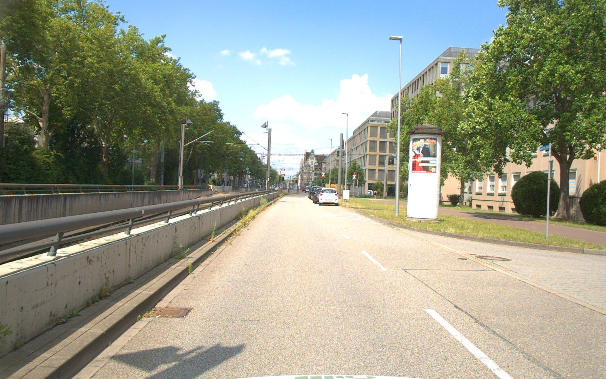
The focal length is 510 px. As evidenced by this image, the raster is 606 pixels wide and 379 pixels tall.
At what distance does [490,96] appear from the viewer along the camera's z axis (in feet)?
105

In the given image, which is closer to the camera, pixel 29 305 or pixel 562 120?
pixel 29 305

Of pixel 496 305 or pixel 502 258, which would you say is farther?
pixel 502 258

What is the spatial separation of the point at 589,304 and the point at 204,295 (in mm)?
5593

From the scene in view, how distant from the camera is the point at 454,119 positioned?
5171cm

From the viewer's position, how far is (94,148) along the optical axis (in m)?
52.4

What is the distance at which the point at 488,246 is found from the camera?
53.5 ft

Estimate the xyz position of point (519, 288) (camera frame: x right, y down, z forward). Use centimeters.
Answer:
(353, 162, 849)

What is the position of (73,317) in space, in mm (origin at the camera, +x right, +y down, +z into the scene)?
(-2410, 1286, 5229)

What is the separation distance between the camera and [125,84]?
1919 inches

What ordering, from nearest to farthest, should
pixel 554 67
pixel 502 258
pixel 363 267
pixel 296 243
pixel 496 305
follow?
pixel 496 305 → pixel 363 267 → pixel 502 258 → pixel 296 243 → pixel 554 67

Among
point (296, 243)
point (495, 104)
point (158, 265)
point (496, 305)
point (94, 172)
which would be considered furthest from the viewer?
point (94, 172)

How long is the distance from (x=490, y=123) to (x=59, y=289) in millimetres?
29018

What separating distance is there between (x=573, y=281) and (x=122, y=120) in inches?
2211

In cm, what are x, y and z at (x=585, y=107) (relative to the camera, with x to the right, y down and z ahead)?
(1509, -408, 2770)

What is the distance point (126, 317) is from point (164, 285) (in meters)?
1.81

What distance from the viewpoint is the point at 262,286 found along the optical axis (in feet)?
26.8

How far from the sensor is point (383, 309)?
22.4ft

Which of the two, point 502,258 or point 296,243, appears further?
point 296,243

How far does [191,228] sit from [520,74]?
82.8 ft

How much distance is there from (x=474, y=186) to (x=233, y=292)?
2393 inches

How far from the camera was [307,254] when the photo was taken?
12231mm

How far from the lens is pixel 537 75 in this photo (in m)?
28.5
